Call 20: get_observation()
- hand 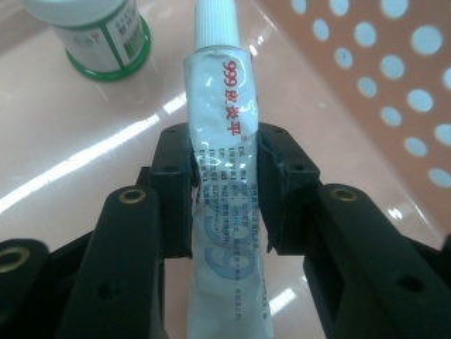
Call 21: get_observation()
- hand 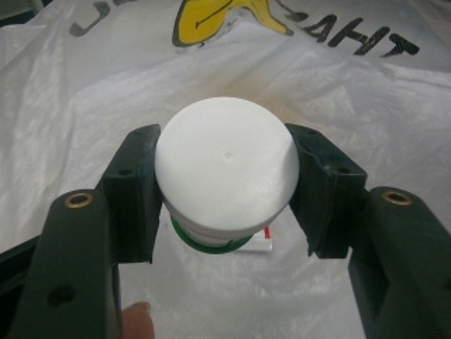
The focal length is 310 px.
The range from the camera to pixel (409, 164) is 23.8 centimeters.
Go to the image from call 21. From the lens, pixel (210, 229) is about 7.2 centimeters away.
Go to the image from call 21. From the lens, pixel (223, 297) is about 17.3 centimeters away.
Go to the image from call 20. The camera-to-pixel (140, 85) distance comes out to 14.0 centimeters.
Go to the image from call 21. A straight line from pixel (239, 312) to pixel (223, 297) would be 1.2 centimeters long.
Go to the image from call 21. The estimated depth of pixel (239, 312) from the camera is 16.8 centimeters.
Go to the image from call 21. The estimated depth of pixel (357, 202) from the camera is 7.0 centimeters.
